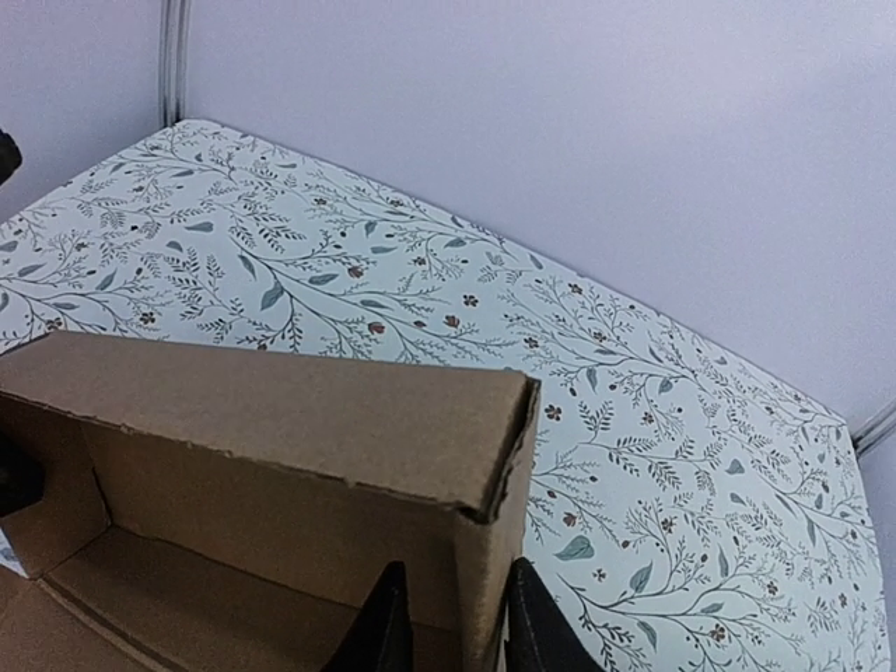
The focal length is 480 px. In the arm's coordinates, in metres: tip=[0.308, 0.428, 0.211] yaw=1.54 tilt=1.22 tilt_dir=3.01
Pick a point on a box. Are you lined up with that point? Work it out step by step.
Box: pixel (165, 427)
Where the gripper would land if lowered straight down: (367, 659)
Gap right in the image: about -0.064 m
Gap up in the image: about 0.017 m
Image right, in the arm's axes = (cos(yaw), sin(yaw)) = (cos(1.54), sin(1.54)) = (0.031, 1.000)
Image up, in the arm's axes = (-sin(yaw), cos(yaw)) = (-1.000, 0.031)
Move = gap right * image right + gap up * image up = -0.064 * (0.031, 1.000) + 0.017 * (-1.000, 0.031) = (-0.019, -0.063) m
Goal = tip + move = (0.308, 0.428) + (-0.019, -0.063) = (0.289, 0.365) m
Length of the move = sqrt((-0.019)^2 + (-0.063)^2) = 0.066 m
Lined up (within 0.02 m)? 0.066 >= 0.02, so no
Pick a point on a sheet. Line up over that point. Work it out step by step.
Sheet: pixel (702, 532)
Where the gripper would land if lowered straight down: (367, 659)
Gap right in the image: about 0.283 m
Gap up in the image: about 0.095 m
Image right, in the arm's axes = (cos(yaw), sin(yaw)) = (cos(1.54), sin(1.54)) = (0.031, 1.000)
Image up, in the arm's axes = (-sin(yaw), cos(yaw)) = (-1.000, 0.031)
Move = gap right * image right + gap up * image up = 0.283 * (0.031, 1.000) + 0.095 * (-1.000, 0.031) = (-0.086, 0.286) m
Goal = tip + move = (0.308, 0.428) + (-0.086, 0.286) = (0.222, 0.714) m
Length of the move = sqrt((-0.086)^2 + 0.286^2) = 0.299 m
Lined up before moving (within 0.02 m)? 0.299 >= 0.02, so no
